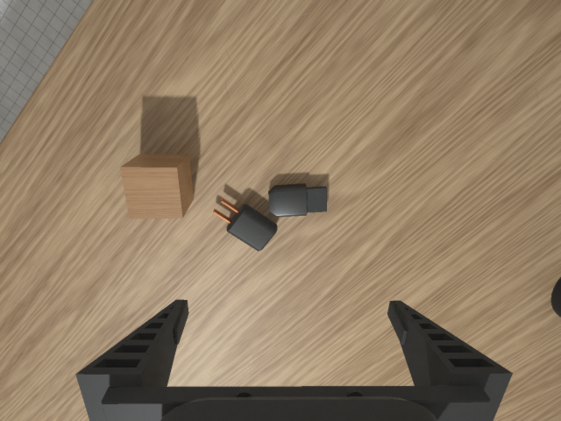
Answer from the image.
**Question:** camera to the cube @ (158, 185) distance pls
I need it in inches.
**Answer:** Estimated at 10.0 in.

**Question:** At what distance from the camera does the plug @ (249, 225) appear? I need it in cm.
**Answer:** It's 29.8 cm away.

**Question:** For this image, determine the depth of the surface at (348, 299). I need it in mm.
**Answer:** Somewhere near 353 mm.

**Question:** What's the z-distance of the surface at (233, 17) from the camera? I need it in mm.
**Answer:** The camera is 248 mm from the surface at (233, 17).

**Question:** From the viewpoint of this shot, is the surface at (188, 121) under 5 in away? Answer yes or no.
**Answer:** no

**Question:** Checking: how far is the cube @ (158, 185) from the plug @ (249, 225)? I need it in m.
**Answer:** Looks like 0.085 m.

